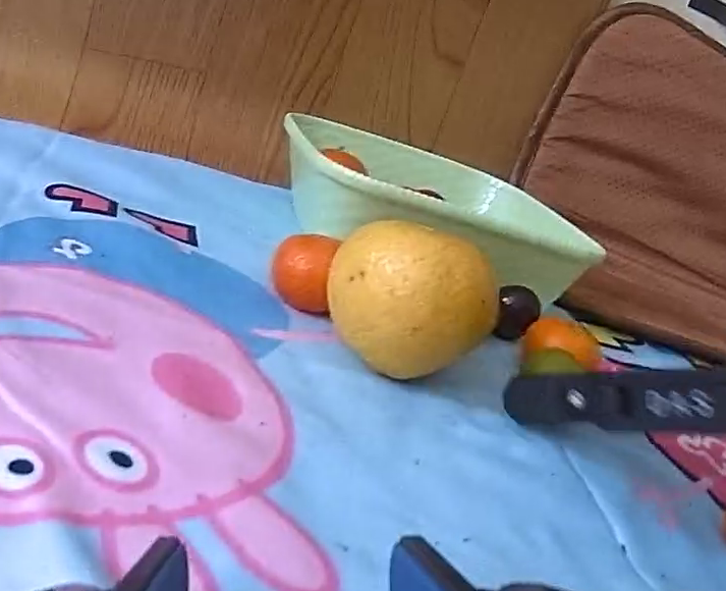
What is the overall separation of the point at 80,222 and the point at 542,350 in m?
0.214

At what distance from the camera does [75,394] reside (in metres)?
0.217

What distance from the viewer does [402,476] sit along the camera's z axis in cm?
24.1

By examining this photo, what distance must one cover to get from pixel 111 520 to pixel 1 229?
170 mm

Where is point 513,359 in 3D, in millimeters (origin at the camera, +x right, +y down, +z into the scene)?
(72, 29, 358)

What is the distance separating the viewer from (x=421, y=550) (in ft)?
0.439

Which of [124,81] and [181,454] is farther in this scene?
[124,81]

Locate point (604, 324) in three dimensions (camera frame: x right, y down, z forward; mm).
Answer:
(153, 16, 464)

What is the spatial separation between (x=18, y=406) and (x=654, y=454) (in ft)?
0.860

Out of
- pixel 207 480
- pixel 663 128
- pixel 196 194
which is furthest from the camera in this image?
pixel 663 128

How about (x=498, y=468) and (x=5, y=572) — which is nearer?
(x=5, y=572)

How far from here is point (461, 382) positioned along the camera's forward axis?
316 mm

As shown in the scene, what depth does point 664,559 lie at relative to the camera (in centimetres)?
24.9

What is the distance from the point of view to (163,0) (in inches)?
18.81

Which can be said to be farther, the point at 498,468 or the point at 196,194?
the point at 196,194

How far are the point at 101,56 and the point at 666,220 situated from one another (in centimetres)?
46.1

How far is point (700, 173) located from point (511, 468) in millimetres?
432

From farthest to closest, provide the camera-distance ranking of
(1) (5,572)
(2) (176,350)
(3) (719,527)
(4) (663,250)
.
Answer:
(4) (663,250) > (3) (719,527) > (2) (176,350) > (1) (5,572)

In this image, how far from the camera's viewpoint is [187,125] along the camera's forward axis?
509mm

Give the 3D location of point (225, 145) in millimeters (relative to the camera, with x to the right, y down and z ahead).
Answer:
(-94, -106, 517)

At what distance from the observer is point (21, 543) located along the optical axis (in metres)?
0.158

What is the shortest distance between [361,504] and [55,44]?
407 millimetres

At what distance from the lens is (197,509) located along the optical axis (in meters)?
0.193
